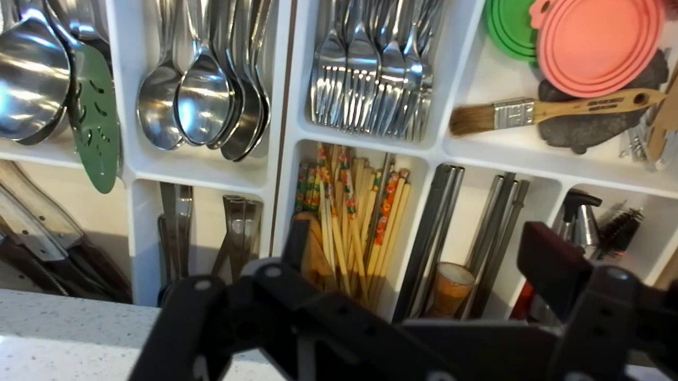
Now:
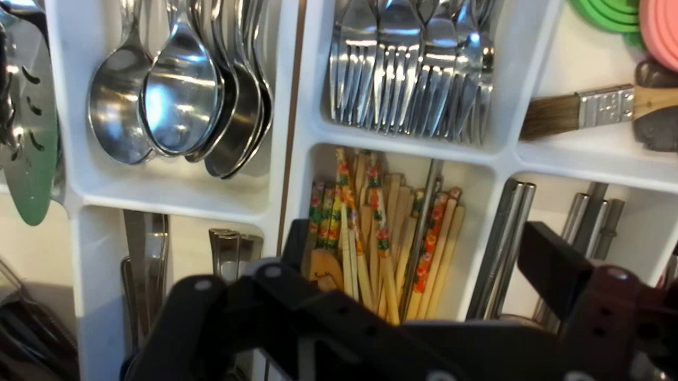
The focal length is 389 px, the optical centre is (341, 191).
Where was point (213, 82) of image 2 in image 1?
[226, 93]
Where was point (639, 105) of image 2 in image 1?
[537, 114]
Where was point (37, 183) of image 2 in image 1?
[106, 164]
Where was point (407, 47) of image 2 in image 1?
[367, 71]
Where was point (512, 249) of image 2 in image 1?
[447, 214]
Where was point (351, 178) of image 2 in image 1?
[327, 161]
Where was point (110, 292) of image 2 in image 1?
[152, 239]
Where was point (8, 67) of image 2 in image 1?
[78, 80]
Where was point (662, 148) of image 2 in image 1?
[557, 144]
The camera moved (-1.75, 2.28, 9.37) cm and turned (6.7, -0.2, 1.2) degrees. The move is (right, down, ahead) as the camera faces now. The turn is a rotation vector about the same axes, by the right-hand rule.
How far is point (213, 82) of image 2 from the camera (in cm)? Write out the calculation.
In image 1: (226, 93)
Lens distortion: small
With the camera's turn undone = (226, 93) rotated by (-6.7, 0.2, -1.2) degrees = (228, 143)
Shift in y = 143 − 82 = 61 px
Pixels from centre = 143 − 191 = -48 px
Depth = (focal length × move down − pixels from centre × move ahead) / shift = (389 × 2.28 − (-48) × 9.37) / 61 = (886.92 − (-449.76)) / 61 = 1336.68 / 61 = 21.9 cm
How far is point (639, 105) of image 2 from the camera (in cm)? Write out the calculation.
In image 1: (537, 114)
Lens distortion: small
With the camera's turn undone = (537, 114) rotated by (-6.7, 0.2, -1.2) degrees = (534, 156)
Shift in x = 534 − 639 = -105 px
Pixels from centre = 534 − 341 = 193 px
Depth = (focal length × move right − pixels from centre × move ahead) / shift = (389 × (-1.75) − 193 × 9.37) / (-105) = (-680.75 − 1808.41) / (-105) = -2489.16 / (-105) = 23.7 cm
